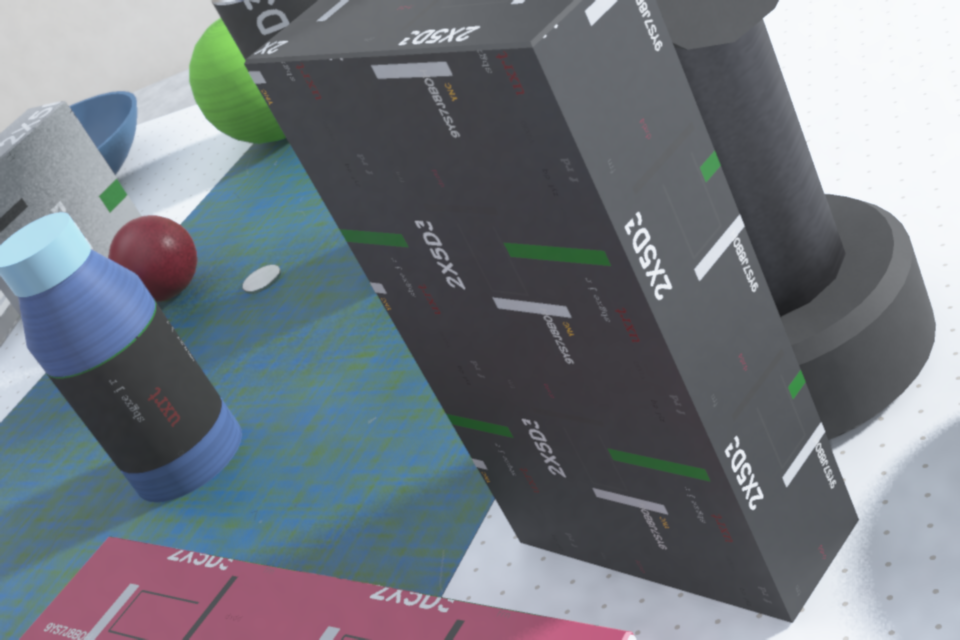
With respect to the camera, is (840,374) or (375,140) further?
(840,374)

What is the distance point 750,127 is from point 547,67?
10.7 centimetres

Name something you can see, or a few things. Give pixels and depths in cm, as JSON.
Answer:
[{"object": "ball", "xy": [156, 254], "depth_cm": 61.9}, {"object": "coin", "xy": [261, 279], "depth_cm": 61.5}]

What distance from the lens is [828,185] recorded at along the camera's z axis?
0.487m

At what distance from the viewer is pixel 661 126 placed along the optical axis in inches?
11.23

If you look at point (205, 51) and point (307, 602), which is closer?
point (307, 602)

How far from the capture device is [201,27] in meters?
3.822

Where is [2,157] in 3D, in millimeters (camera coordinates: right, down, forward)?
(-217, -74, 633)

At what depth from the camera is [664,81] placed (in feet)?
0.933

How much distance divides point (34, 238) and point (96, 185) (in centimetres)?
21.3

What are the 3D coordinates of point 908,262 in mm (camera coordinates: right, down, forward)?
(117, -16, 380)

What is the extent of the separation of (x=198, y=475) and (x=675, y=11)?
26.8cm

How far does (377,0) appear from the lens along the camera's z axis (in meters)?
0.315

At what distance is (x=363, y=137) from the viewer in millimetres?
312

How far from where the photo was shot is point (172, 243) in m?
0.623

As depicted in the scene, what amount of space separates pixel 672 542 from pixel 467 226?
10.0cm

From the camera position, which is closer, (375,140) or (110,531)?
(375,140)

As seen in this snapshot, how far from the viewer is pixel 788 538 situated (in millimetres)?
334
